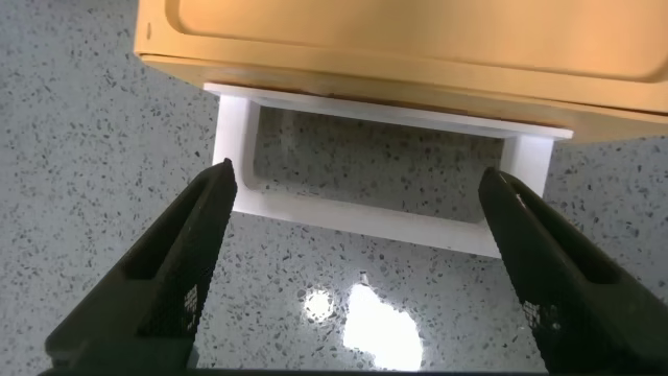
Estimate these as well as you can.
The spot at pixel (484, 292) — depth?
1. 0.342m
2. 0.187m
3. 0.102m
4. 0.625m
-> 2. 0.187m
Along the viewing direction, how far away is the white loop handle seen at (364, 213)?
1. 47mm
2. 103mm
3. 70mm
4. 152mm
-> 4. 152mm
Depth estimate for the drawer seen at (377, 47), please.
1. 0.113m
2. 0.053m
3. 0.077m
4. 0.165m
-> 1. 0.113m
